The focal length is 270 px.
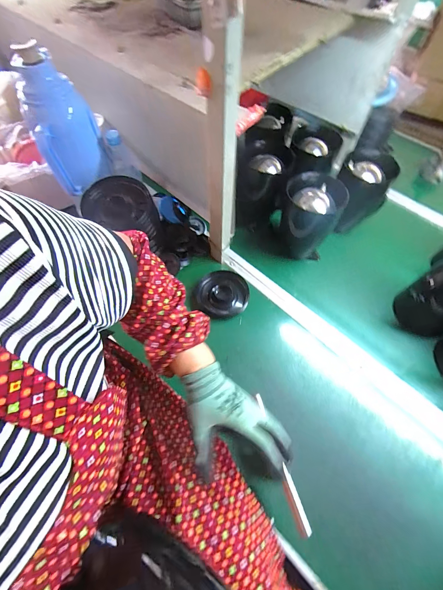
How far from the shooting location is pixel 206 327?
0.411 meters

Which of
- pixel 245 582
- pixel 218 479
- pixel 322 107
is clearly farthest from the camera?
pixel 322 107

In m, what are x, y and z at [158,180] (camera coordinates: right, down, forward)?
(-0.178, -0.324, 0.756)

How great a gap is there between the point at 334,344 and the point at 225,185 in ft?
1.372

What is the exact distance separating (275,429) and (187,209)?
0.578m

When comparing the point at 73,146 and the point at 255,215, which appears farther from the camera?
the point at 255,215

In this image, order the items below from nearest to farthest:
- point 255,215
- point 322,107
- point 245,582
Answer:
point 245,582 < point 255,215 < point 322,107

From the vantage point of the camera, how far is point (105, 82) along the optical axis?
0.650 meters

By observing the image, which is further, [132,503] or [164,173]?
[164,173]

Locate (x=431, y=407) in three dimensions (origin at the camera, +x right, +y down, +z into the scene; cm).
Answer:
(41.8, 22.5, 53.0)

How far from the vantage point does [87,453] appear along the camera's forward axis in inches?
9.52

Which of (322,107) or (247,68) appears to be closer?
(247,68)

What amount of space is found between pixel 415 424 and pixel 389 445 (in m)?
0.072

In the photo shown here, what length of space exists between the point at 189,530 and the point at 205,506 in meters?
0.033

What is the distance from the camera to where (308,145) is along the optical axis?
69.4 centimetres

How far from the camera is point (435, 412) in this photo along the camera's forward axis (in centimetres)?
52.6

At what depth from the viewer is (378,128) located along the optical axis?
823 mm

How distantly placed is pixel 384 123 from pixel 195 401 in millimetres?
964

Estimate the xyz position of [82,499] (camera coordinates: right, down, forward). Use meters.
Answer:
(-0.127, 0.186, 0.243)

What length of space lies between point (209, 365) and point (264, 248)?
0.433 metres

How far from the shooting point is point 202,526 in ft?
1.125

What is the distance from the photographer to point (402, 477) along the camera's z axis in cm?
47.1

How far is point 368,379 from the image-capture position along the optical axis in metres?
0.557
